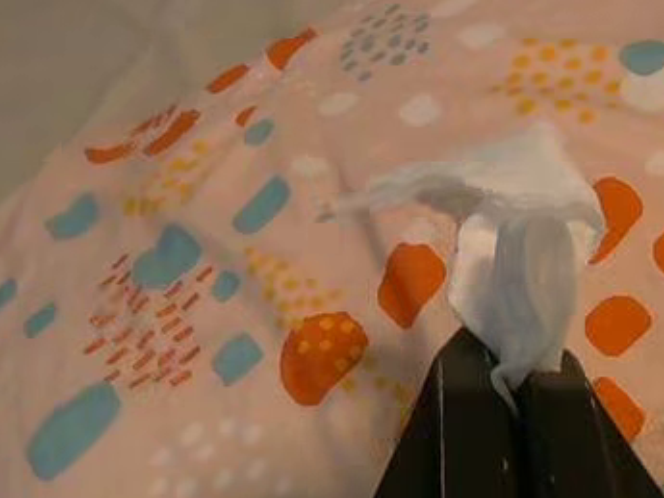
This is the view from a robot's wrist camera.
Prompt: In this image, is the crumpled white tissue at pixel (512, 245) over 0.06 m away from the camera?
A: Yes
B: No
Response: A

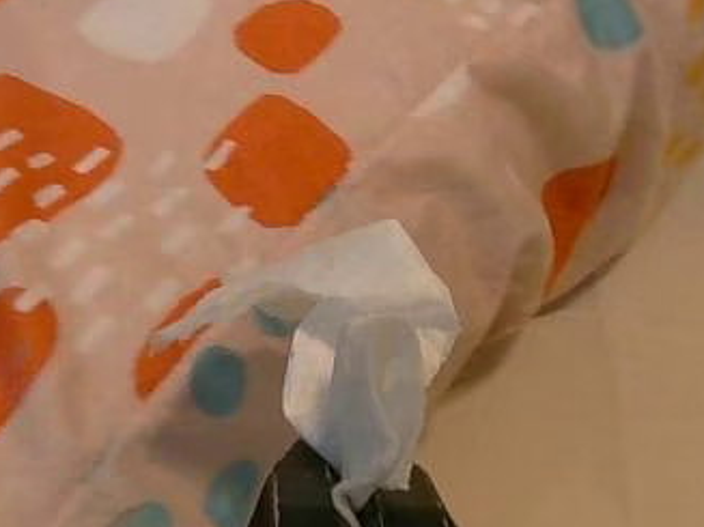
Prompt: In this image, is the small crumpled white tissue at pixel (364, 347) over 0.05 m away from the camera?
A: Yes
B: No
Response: A

